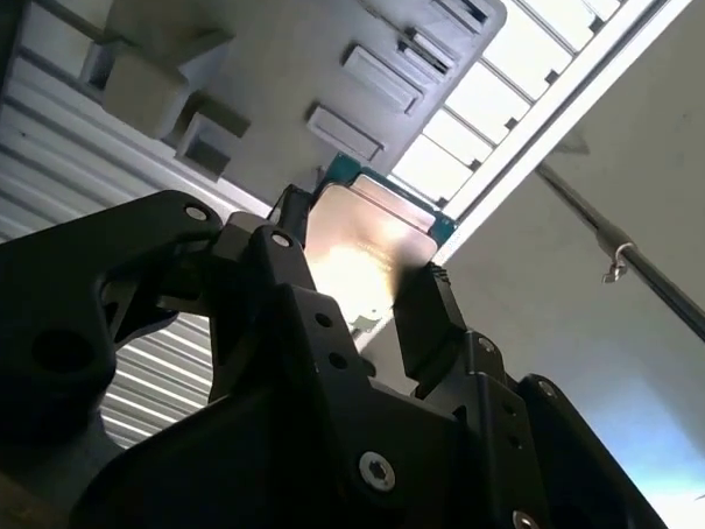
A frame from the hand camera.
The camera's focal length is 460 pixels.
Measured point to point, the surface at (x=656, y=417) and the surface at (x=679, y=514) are 0.8 m apart.
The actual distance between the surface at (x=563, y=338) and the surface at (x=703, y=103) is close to 0.8 m.
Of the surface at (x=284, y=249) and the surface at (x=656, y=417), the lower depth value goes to the surface at (x=284, y=249).
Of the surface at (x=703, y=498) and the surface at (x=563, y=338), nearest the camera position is the surface at (x=563, y=338).
